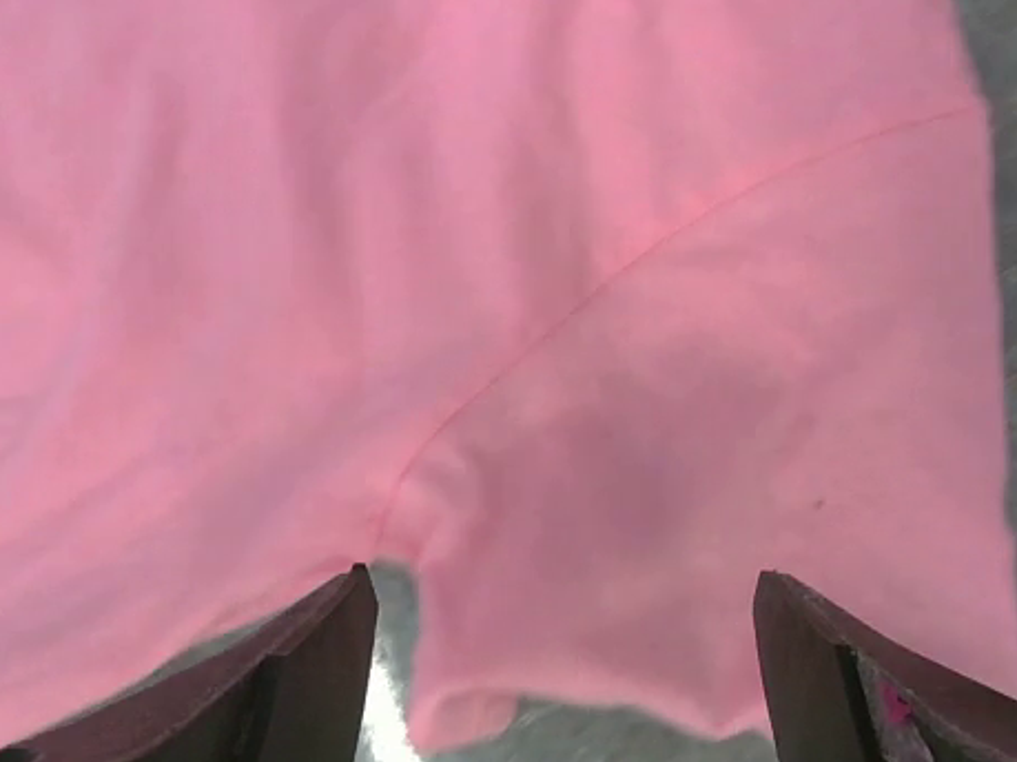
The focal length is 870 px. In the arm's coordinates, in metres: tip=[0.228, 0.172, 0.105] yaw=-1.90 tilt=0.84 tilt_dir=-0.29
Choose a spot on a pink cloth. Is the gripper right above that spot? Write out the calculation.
Pink cloth: pixel (550, 275)
Spot straight below the gripper: (582, 543)
Error right in the image ~ -0.008 m
Error up in the image ~ 0.073 m
Image right, in the arm's axes = (cos(yaw), sin(yaw)) = (cos(-1.90), sin(-1.90)) = (-0.323, -0.946)
Image up, in the arm's axes = (-sin(yaw), cos(yaw)) = (0.946, -0.323)
Move = error right * image right + error up * image up = -0.008 * (-0.323, -0.946) + 0.073 * (0.946, -0.323) = (0.072, -0.016) m
Goal = tip + move = (0.228, 0.172) + (0.072, -0.016) = (0.300, 0.156) m
Distance to move = sqrt(0.072**2 + (-0.016)**2) = 0.074 m
Lined up (within 0.02 m)? 0.074 >= 0.02, so no
